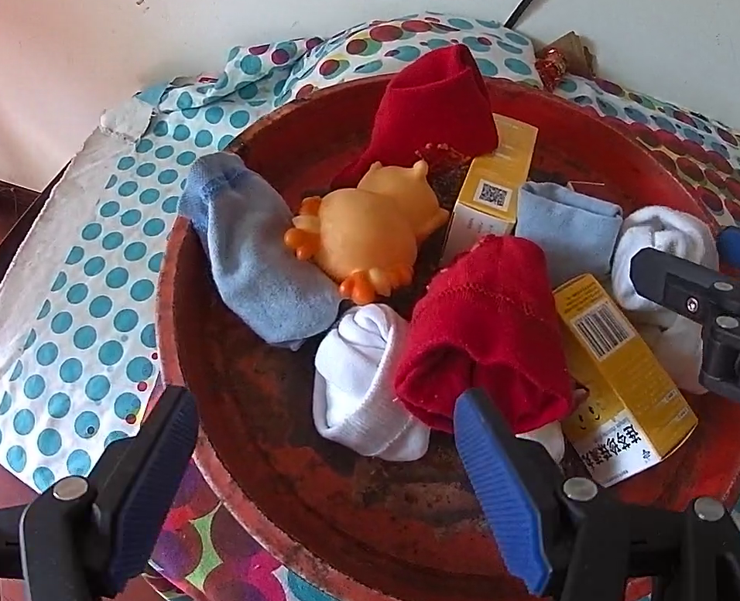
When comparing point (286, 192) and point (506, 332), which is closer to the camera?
point (506, 332)

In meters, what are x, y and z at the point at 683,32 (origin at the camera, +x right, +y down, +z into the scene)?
(0.313, -0.247, 0.330)

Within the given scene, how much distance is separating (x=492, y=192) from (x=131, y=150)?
47.2 centimetres

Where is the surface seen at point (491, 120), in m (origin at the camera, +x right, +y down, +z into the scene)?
(0.064, -0.091, 0.227)

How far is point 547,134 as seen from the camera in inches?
12.40

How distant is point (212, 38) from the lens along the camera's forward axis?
0.49m

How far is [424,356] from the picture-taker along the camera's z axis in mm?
150

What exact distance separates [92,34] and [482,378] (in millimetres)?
694

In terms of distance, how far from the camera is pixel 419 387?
0.501 ft

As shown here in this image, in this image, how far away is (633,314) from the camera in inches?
7.71

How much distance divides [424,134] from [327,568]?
0.19 m

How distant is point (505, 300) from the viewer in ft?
0.51

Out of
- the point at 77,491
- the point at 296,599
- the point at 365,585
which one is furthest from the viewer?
the point at 296,599

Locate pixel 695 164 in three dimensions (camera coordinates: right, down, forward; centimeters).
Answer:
(29.5, -11.3, 34.0)

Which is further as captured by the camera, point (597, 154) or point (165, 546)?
point (597, 154)

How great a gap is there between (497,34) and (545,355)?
349 mm

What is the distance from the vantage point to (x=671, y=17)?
0.32 metres

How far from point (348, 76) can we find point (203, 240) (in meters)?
0.21

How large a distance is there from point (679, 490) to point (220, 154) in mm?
280

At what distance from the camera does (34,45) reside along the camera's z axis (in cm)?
55.0

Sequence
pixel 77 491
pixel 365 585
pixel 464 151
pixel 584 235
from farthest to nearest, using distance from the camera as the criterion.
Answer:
pixel 464 151 → pixel 584 235 → pixel 365 585 → pixel 77 491

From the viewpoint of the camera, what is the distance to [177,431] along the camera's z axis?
95 millimetres

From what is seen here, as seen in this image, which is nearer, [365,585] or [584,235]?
[365,585]
